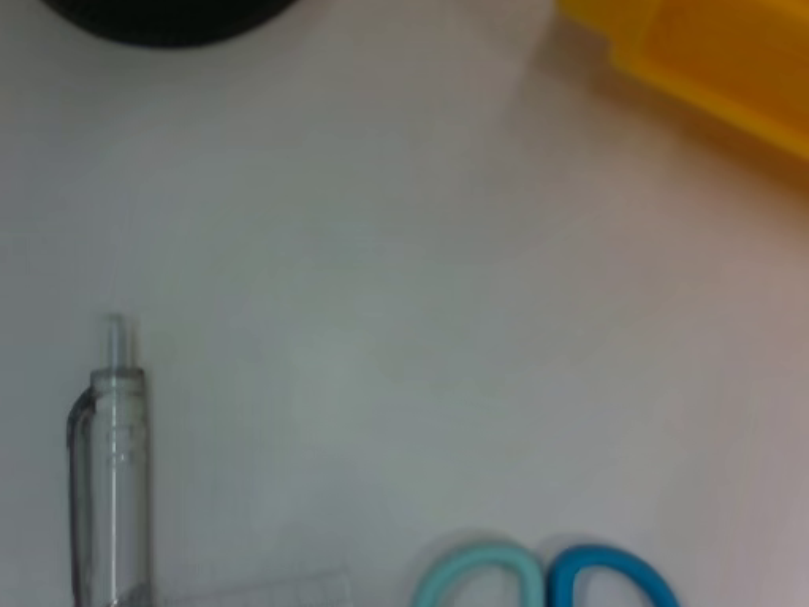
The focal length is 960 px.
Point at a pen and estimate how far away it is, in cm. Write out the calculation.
Pixel: (106, 422)
Edges: (71, 534), (149, 532)
Size in pixels = √((149 - 71)² + (534 - 532)²) = 78 px
Actual size ≈ 1.6 cm
Distance from the camera = focal length × actual size / size in pixels = 960 × 1.6 / 78 = 19.7 cm
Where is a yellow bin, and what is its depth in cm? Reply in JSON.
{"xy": [725, 49], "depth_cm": 16.4}
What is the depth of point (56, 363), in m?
0.20
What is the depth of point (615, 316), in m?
0.20
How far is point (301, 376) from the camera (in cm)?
19.8
